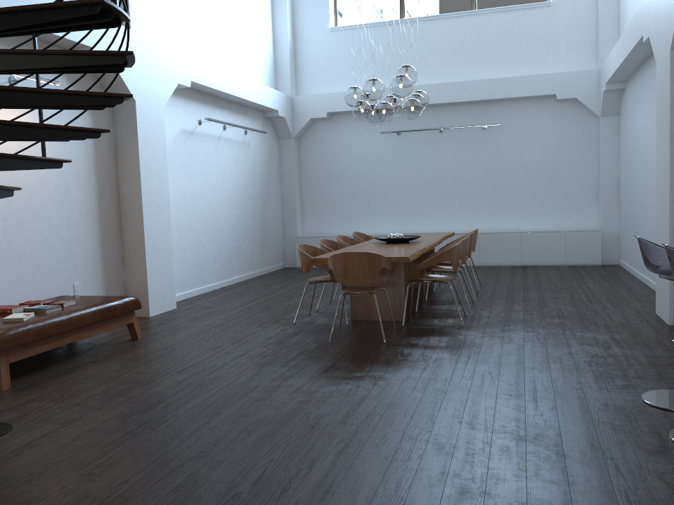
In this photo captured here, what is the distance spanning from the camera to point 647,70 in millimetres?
8153

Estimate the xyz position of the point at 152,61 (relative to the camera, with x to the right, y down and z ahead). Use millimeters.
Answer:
(-2239, -2316, 7578)

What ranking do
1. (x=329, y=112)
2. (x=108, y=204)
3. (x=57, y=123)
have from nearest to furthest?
(x=57, y=123) → (x=108, y=204) → (x=329, y=112)

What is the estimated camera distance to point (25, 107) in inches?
151

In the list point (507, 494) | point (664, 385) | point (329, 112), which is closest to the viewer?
point (507, 494)

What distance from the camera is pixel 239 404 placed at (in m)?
4.06

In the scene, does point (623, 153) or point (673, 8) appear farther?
point (623, 153)

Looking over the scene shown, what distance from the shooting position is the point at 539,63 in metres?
11.1

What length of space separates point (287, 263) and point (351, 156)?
2.48 meters

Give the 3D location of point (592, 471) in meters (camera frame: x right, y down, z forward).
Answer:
(1.19, 1.02, 2.88)

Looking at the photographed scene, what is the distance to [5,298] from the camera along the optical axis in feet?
18.9

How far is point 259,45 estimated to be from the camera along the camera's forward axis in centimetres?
1146

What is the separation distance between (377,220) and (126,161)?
584cm

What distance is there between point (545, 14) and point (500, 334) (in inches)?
297

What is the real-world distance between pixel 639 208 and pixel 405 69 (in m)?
4.42

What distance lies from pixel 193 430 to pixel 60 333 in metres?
2.12

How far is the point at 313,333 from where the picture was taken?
6131 mm

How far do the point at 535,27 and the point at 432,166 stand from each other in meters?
3.03

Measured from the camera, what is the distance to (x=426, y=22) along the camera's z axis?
11.6 m

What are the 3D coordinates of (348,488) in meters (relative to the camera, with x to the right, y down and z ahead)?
(0.05, 1.07, 2.82)

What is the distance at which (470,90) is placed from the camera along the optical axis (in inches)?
440

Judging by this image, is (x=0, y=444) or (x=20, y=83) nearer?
(x=0, y=444)

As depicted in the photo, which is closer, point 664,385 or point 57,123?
point 664,385
